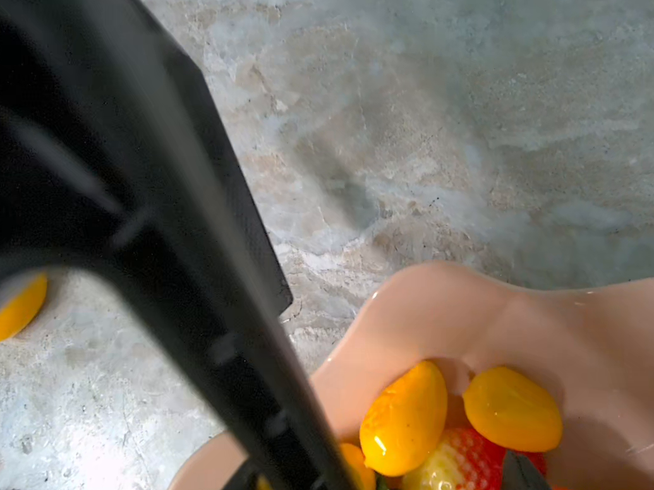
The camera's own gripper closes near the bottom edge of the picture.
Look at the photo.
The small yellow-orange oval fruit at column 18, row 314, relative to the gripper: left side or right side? Easy: left.
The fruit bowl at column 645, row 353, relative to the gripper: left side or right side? Easy: right.
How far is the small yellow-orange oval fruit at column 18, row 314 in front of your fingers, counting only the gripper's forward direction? 10.4 cm in the pointing direction.
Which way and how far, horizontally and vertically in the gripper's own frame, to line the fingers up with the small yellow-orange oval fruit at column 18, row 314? It's 17.4 cm left and 3.4 cm down.
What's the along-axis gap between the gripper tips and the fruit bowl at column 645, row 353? 5.8 cm forward.
